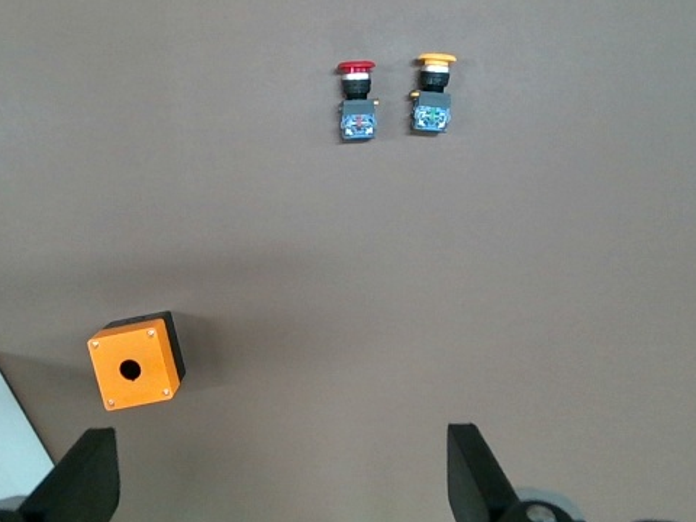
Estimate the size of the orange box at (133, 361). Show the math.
Physical size ≈ 8.8 cm
Opposite edges: (94, 372), (180, 350)
Size in the image = √((180 - 94)² + (372 - 350)²) = 89 px
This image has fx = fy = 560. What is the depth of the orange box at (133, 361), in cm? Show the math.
Depth = focal length × physical size / size in the image = 560 × 8.8 / 89 = 55.4 cm
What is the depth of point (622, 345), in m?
0.635
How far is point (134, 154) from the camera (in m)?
0.600
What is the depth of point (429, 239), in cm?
61.5
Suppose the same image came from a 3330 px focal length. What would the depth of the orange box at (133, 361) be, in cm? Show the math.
Depth = focal length × physical size / size in the image = 3330 × 8.8 / 89 = 329.3 cm
